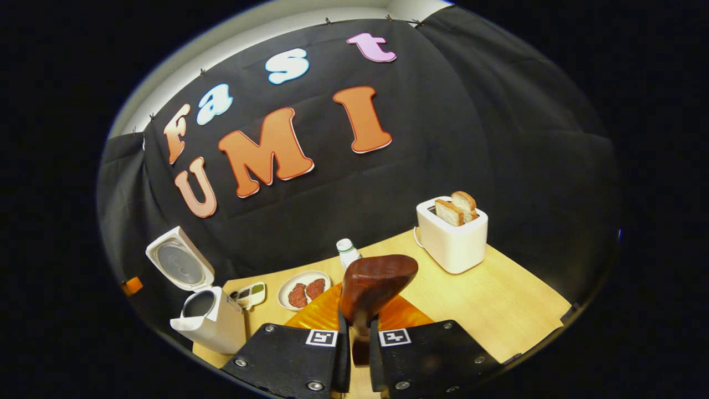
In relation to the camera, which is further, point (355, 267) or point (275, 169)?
point (275, 169)

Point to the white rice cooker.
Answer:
[214,322]

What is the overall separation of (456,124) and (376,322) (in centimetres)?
88.2

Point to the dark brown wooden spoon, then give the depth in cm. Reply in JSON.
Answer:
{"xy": [376, 288], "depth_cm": 7.0}

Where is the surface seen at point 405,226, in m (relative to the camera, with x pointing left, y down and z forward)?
(-0.230, 0.118, 0.795)

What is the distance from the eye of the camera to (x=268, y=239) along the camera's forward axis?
2.401 ft

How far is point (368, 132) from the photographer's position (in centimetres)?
65.1

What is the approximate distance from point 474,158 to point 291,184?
0.85 metres

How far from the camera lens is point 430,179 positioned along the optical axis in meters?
0.74

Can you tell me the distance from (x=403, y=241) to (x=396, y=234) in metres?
0.17

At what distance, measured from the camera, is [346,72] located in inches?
21.67

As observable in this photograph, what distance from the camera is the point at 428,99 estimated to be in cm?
61.5

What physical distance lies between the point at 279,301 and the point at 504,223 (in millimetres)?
1040

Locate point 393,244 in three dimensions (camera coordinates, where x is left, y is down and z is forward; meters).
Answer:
(-0.142, 0.172, 0.636)

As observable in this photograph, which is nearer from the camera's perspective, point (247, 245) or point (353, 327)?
point (353, 327)

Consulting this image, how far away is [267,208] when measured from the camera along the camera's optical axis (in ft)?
2.23

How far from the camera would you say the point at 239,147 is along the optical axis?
0.57 meters

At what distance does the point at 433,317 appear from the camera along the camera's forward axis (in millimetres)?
286
